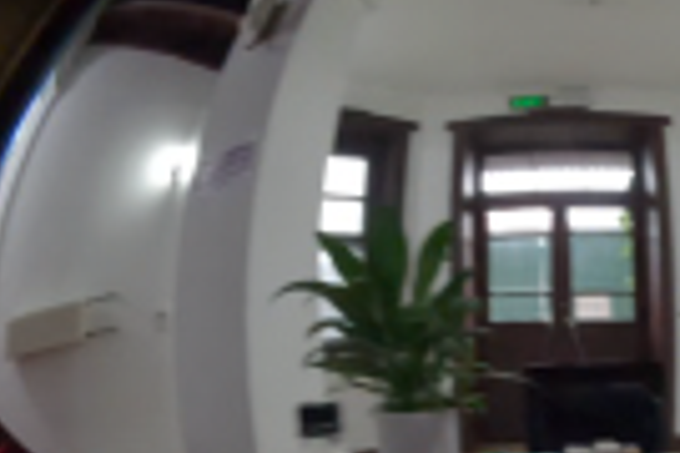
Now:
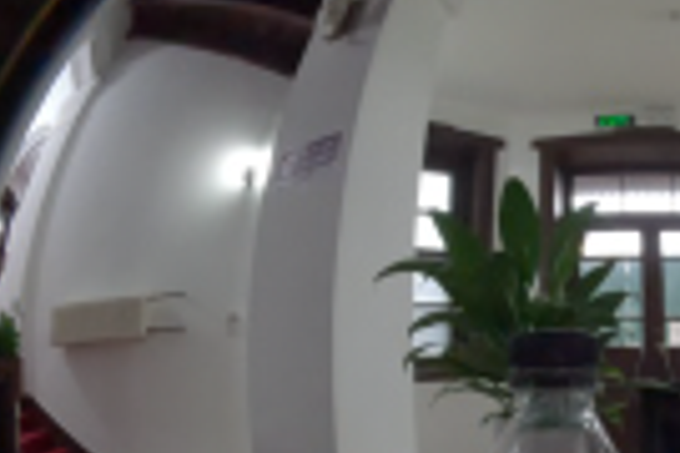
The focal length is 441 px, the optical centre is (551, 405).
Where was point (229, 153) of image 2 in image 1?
[158, 151]
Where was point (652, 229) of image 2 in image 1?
[562, 206]
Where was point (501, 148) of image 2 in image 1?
[415, 131]
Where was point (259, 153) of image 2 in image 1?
[185, 149]
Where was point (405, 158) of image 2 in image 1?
[313, 161]
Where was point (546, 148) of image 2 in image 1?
[459, 129]
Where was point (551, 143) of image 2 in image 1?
[465, 124]
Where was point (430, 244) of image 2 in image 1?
[345, 229]
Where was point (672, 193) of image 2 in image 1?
[583, 171]
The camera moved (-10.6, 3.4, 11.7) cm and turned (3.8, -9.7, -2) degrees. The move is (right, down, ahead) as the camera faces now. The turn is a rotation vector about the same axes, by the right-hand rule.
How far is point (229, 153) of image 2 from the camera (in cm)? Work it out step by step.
In image 1: (158, 151)
Lens distortion: too large to triangulate
Depth ≈ 221.9 cm
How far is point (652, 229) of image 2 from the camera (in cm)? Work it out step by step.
In image 1: (562, 206)
Lens distortion: too large to triangulate
Depth ≈ 365.6 cm
